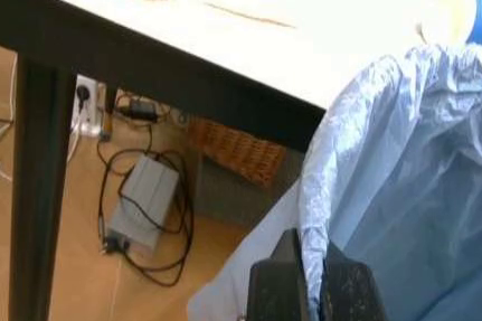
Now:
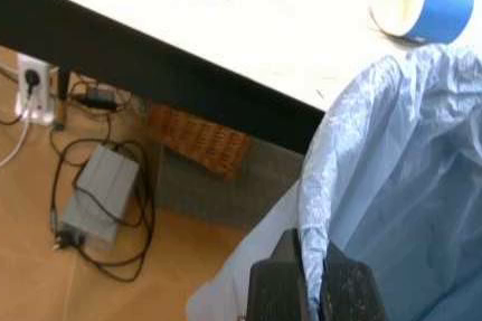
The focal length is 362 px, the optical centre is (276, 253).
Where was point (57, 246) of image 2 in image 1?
[104, 251]
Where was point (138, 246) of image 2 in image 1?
[178, 252]
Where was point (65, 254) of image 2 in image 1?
[111, 259]
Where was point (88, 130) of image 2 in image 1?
[132, 141]
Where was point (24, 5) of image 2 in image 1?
[122, 51]
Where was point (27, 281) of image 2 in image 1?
[78, 284]
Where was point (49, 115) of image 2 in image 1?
[97, 127]
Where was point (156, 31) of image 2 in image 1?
[232, 69]
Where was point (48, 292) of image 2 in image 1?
[97, 294]
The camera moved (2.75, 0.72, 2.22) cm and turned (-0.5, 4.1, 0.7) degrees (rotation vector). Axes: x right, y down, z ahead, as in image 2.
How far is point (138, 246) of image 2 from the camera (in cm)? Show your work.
Match in image 1: (178, 252)
Lens distortion: small
With the camera's turn undone = (178, 252) rotated by (0.5, -4.1, -0.7) degrees = (150, 250)
Disparity in x = 150 − 138 = 12 px
Pixels from centre = 150 − 276 = -126 px
Depth = (focal length × move right − pixels from centre × move ahead) ÷ disparity = (362 × 2.75 − (-126) × 2.22) ÷ 12 = (995.5 − (-279.72)) ÷ 12 = 1275.22 ÷ 12 = 106.3 cm
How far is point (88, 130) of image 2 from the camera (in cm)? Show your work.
Match in image 1: (132, 141)
Lens distortion: small, but non-square pixels can throw off triangulation
Depth ≈ 118.2 cm
